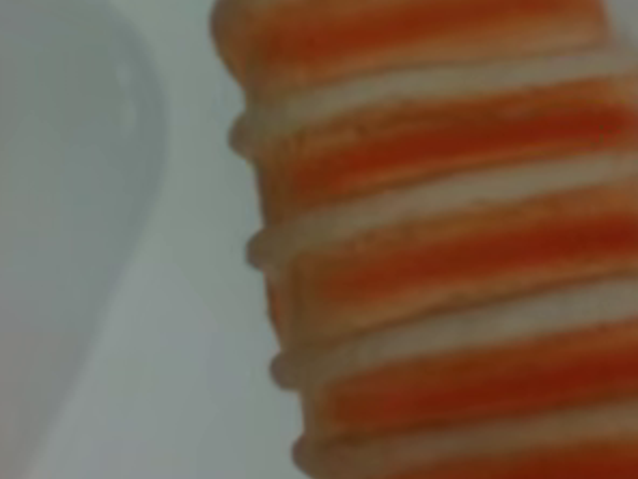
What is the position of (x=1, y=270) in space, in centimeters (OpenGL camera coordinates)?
(-6.6, -0.7, -26.9)

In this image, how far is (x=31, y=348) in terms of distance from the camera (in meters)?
0.265

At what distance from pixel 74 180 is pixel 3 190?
1.8 centimetres

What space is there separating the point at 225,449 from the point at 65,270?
50 millimetres

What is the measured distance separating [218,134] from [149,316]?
38mm

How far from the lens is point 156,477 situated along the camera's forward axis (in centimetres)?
25.2

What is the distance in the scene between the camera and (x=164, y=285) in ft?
0.834

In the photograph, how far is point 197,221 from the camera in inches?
9.93

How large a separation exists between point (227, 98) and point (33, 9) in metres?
0.051

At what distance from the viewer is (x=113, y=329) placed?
258mm

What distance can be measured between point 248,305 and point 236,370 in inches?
0.49

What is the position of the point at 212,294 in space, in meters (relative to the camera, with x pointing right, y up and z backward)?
(-0.020, -0.011, -0.250)

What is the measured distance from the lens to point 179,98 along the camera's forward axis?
0.838 feet

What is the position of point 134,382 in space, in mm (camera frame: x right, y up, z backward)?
(-36, -28, -255)

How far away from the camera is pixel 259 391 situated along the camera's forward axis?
24.6 centimetres

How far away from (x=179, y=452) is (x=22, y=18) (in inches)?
3.80

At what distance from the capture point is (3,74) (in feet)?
0.893

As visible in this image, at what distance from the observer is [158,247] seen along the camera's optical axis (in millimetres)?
255
